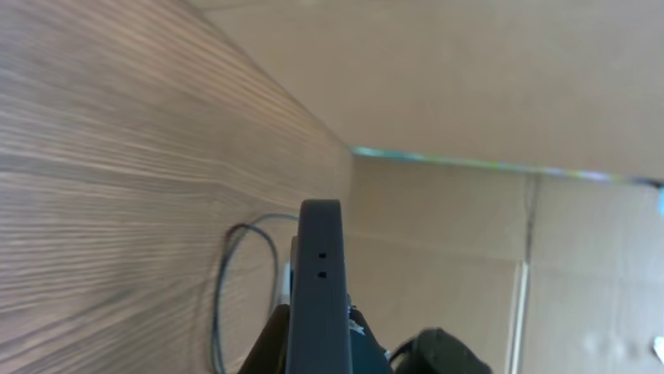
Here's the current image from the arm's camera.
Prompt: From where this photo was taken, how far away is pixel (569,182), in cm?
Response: Roughly 94.0 cm from the viewpoint.

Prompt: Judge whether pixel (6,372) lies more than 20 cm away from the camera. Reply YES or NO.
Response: YES.

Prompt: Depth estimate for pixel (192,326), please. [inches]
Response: It's about 16.8 in away.

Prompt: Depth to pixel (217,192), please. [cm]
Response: Roughly 44.8 cm.

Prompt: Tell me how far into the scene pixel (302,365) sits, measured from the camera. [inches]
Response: Pixel (302,365) sits about 2.7 in away.

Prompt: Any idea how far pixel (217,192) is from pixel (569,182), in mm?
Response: The distance is about 837 mm.

